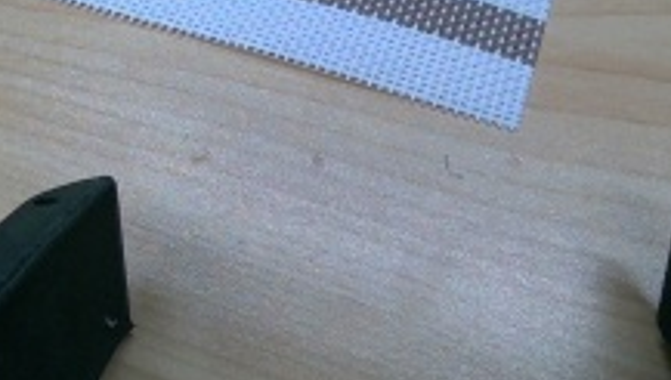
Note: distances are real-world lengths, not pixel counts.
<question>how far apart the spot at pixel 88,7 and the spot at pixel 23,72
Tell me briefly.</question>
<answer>Estimated: 18 millimetres.</answer>
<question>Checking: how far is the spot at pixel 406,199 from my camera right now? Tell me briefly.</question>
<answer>Roughly 111 millimetres.</answer>
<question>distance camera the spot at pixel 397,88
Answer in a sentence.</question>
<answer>I'd estimate 121 millimetres.</answer>
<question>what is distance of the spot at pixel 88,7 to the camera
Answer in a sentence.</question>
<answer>I'd estimate 130 millimetres.</answer>
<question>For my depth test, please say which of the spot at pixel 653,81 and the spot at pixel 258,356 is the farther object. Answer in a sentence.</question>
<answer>The spot at pixel 653,81 is deeper.</answer>
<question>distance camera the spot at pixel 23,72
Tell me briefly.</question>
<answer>Depth: 123 millimetres.</answer>
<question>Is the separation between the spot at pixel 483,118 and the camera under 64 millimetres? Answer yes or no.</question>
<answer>No.</answer>
